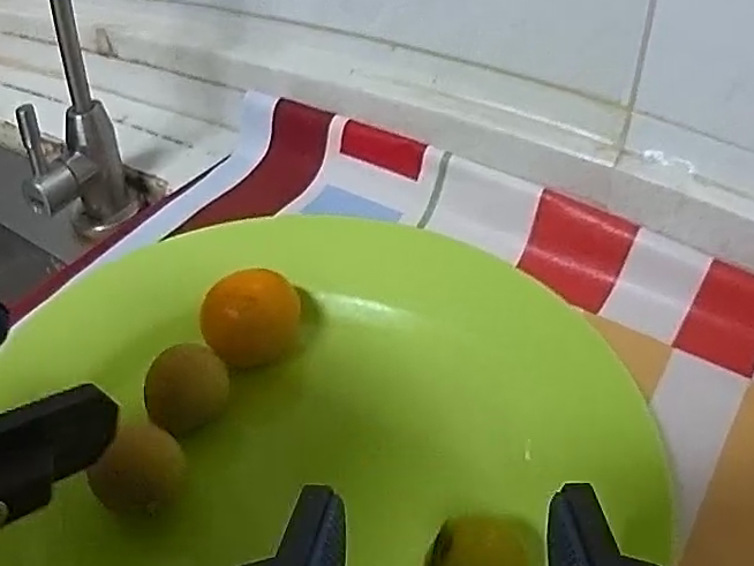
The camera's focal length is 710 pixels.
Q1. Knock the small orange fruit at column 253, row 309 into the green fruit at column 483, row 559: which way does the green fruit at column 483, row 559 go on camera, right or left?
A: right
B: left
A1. A

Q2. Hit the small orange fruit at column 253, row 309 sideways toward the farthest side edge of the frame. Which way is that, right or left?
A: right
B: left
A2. A

